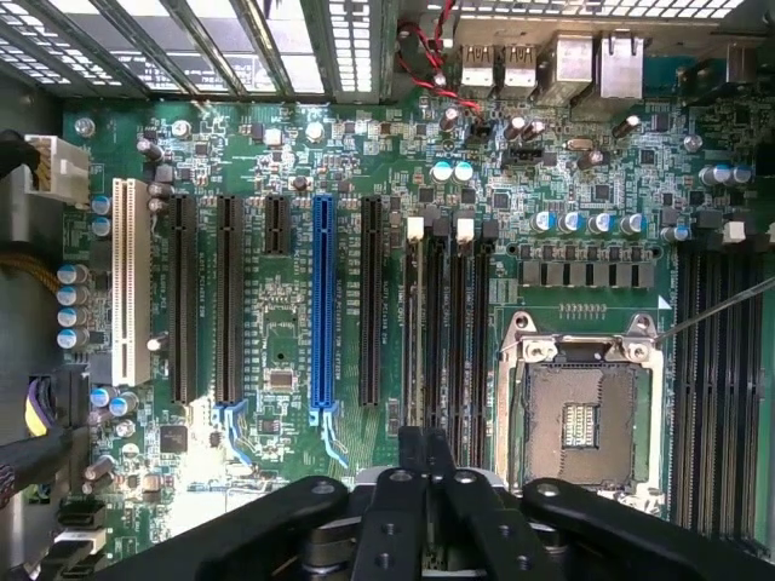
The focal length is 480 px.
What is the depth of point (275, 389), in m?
0.213
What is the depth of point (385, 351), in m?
0.214
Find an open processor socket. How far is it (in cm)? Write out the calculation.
Pixel: (583, 412)
Edges: (496, 410), (663, 414)
Size in pixels = sqrt((663 - 496)^2 + (414 - 410)^2) = 167 px
Real size: about 7.8 cm
Distance = focal length * real size / size in pixels = 480 * 7.8 / 167 = 22.4 cm
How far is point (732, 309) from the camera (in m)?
0.215
